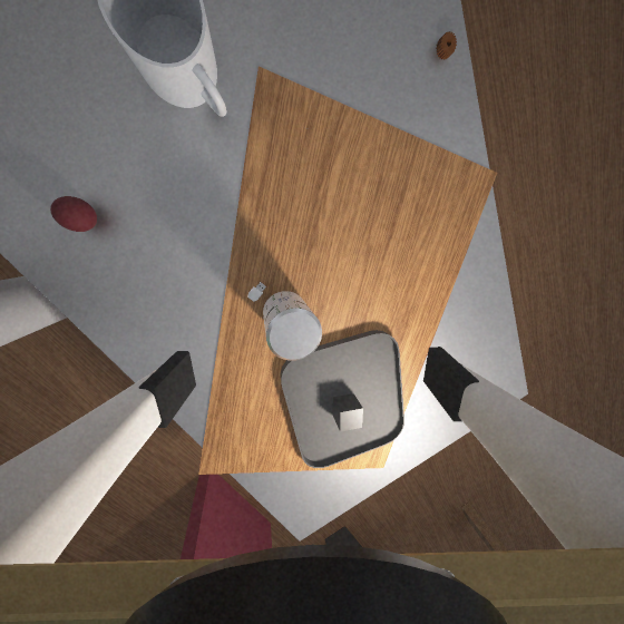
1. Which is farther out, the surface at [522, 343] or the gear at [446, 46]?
The surface at [522, 343]
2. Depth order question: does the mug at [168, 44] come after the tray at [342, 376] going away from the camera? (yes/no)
No
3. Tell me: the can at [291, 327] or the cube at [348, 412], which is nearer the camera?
The can
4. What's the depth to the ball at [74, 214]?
Approximately 27.7 cm
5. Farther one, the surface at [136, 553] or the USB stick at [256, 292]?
The surface at [136, 553]
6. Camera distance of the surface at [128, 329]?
Approximately 36.2 cm
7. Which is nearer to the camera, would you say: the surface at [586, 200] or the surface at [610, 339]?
The surface at [586, 200]
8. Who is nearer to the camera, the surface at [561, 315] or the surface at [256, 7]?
The surface at [256, 7]
